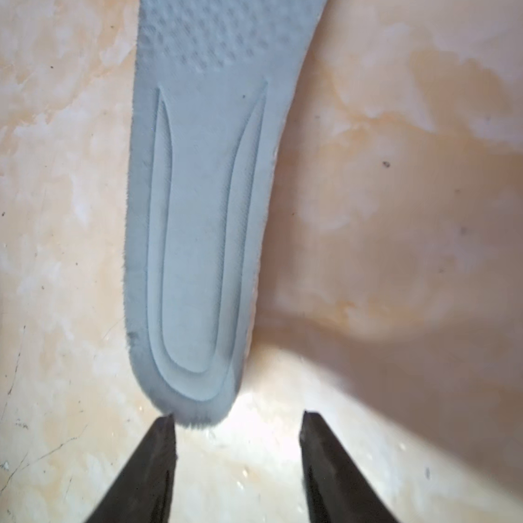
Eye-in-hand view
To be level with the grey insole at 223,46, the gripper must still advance 6.9 centimeters.
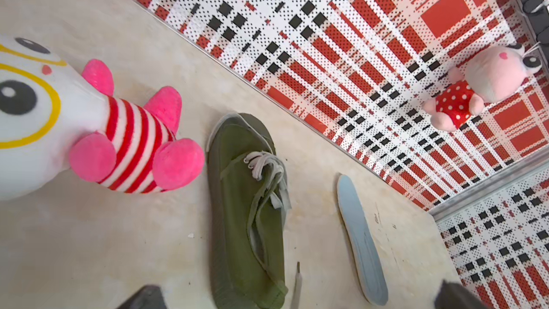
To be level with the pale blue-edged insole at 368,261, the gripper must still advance 28.9 centimeters.
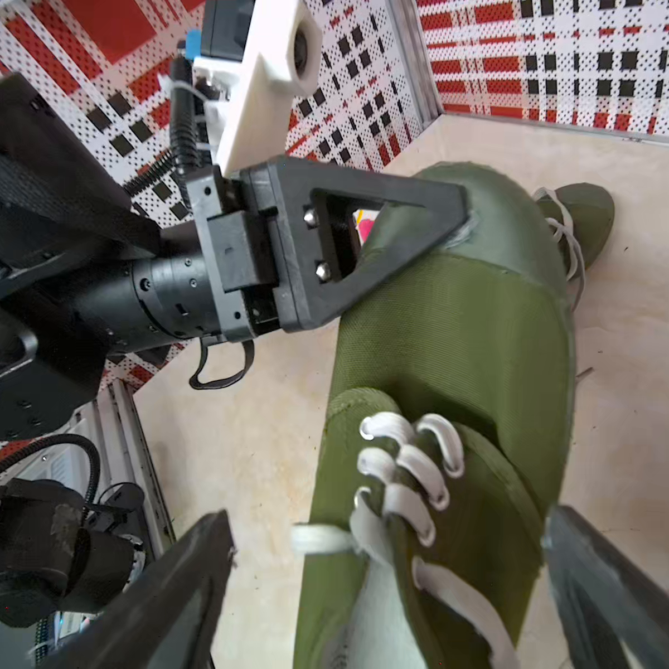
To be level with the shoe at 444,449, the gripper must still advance 3.4 centimeters.
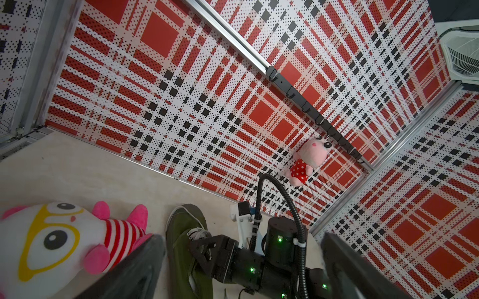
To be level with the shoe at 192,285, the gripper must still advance 10.5 centimeters.
